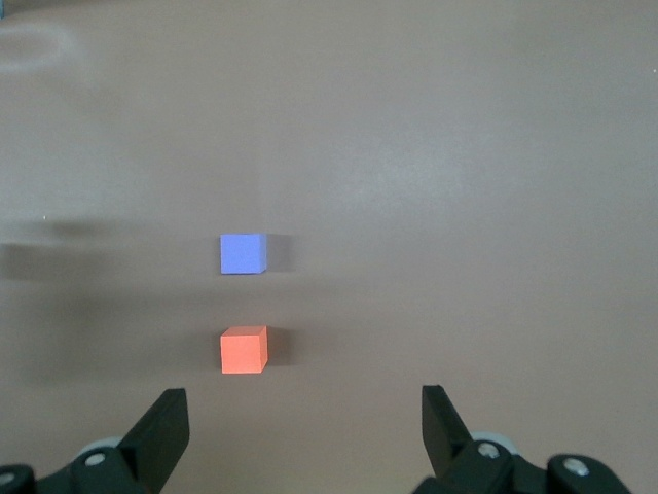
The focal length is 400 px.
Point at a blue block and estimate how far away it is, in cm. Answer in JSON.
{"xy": [243, 251], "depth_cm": 60.5}
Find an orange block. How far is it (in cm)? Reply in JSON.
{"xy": [243, 344], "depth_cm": 61.8}
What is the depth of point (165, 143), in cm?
65.9
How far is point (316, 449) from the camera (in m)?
0.69
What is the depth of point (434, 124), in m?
0.64
